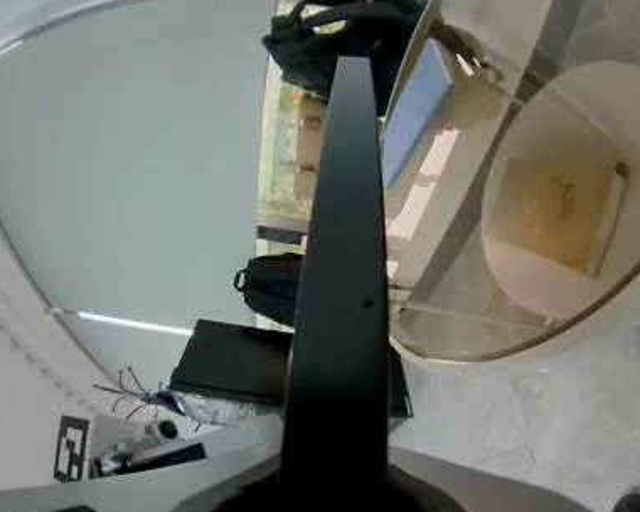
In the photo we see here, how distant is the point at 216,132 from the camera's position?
3.004 ft

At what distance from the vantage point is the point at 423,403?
0.918m

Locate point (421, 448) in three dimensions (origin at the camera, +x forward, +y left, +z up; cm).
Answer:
(81.0, -43.0, -78.0)

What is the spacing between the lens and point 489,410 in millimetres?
565

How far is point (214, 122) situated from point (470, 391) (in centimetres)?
130.2

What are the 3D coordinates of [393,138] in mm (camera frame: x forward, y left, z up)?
(461, -134, 222)

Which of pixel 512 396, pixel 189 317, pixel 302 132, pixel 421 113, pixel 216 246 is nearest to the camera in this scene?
pixel 421 113

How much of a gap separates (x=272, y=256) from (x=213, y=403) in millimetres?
724

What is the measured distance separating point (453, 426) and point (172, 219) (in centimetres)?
146.9

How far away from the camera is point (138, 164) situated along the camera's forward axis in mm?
973

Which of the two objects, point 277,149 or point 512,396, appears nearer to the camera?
point 512,396

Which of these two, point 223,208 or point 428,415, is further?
point 223,208

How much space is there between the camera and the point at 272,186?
1222 mm

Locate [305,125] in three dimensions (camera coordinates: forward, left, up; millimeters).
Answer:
(764, 44, 401)

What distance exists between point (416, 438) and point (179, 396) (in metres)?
1.076

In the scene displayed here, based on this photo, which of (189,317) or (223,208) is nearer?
(223,208)

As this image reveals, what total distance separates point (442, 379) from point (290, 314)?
2.360 feet

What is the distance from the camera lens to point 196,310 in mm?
1529

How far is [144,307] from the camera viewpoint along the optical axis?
1.531m

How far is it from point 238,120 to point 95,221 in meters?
0.961

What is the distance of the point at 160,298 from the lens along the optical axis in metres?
1.473

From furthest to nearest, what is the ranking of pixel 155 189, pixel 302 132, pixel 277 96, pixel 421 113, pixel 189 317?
1. pixel 189 317
2. pixel 155 189
3. pixel 277 96
4. pixel 302 132
5. pixel 421 113

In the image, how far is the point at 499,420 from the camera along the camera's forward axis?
1.692 ft
